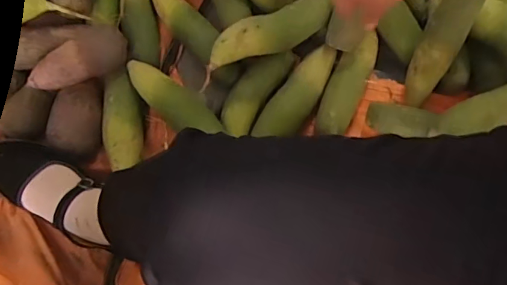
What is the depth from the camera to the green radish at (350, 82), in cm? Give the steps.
Opposite edges: (370, 31), (325, 134)
Physical size parallel to the image plane: about 17.0 cm
Size in pixels = sqrt((370 - 325)^2 + (134 - 31)^2) = 112 px
Focal length: about 460 px
Distance from the camera = focal length * physical size / size in pixels = 460 * 17.0 / 112 = 69.8 cm
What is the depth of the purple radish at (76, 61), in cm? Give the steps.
Opposite edges: (32, 46), (126, 41)
Physical size parallel to the image plane: about 14.1 cm
Size in pixels = sqrt((126 - 32)^2 + (46 - 41)^2) = 94 px
Distance from the camera = focal length * physical size / size in pixels = 460 * 14.1 / 94 = 69.0 cm
